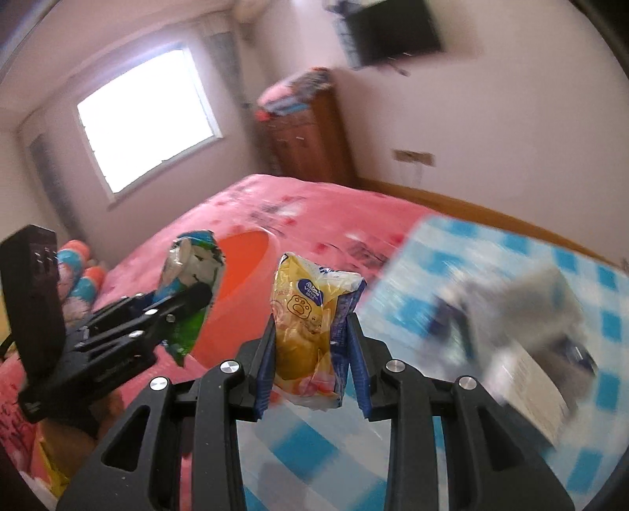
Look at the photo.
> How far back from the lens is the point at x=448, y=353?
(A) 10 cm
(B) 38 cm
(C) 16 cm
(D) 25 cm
(D) 25 cm
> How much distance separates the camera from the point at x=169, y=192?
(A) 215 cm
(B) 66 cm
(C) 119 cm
(A) 215 cm
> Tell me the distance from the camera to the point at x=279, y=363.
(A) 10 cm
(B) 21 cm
(A) 10 cm
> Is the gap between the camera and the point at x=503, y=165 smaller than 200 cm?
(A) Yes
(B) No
(A) Yes
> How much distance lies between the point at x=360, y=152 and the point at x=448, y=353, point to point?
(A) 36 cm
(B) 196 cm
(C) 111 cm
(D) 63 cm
(B) 196 cm
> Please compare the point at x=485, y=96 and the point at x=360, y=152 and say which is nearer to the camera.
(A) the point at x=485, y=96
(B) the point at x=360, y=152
(A) the point at x=485, y=96
